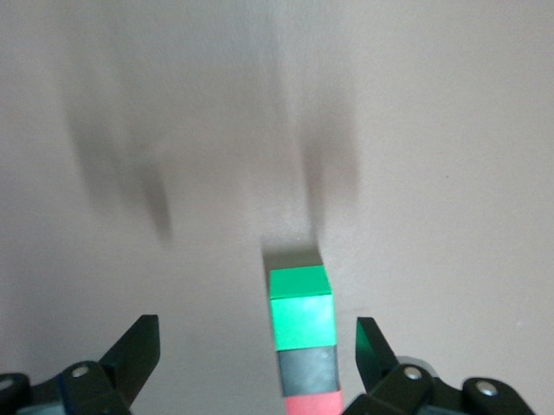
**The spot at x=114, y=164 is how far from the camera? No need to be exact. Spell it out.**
Seven inches.

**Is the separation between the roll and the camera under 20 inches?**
Roll not found.

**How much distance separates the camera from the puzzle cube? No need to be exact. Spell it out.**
No puzzle cube visible.

